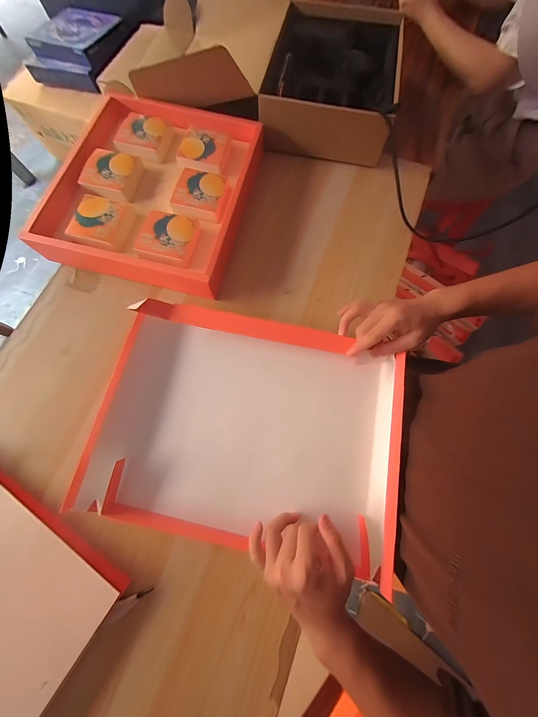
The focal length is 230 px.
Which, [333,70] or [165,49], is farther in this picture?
[165,49]

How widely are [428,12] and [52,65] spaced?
5.621ft

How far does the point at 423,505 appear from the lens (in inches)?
10.28

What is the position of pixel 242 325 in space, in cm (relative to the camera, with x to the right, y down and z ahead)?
(-4.3, -5.3, 37.5)

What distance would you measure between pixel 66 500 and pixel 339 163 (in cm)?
76.7

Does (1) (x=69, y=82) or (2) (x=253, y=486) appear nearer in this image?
(2) (x=253, y=486)

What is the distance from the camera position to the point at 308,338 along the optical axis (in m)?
0.38

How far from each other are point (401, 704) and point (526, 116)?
119.6 cm

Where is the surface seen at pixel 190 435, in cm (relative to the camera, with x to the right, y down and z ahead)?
(-14.1, 14.0, 41.8)

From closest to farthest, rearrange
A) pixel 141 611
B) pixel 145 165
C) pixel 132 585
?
pixel 132 585 < pixel 141 611 < pixel 145 165

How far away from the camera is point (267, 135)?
47.8cm

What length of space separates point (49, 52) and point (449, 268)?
6.982ft

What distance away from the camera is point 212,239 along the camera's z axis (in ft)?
1.40

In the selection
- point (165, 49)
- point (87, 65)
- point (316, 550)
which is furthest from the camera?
point (87, 65)

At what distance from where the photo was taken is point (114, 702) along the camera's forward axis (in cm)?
33.0

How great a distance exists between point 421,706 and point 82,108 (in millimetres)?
2245

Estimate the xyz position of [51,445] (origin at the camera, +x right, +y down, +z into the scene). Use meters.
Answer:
(-0.331, 0.133, 0.354)

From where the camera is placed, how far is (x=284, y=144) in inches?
19.26

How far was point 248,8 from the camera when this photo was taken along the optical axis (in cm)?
55.2

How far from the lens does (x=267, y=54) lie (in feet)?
2.05

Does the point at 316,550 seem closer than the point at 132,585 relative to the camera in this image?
Yes

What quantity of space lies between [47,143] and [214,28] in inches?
58.05

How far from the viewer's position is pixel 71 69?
114.9cm
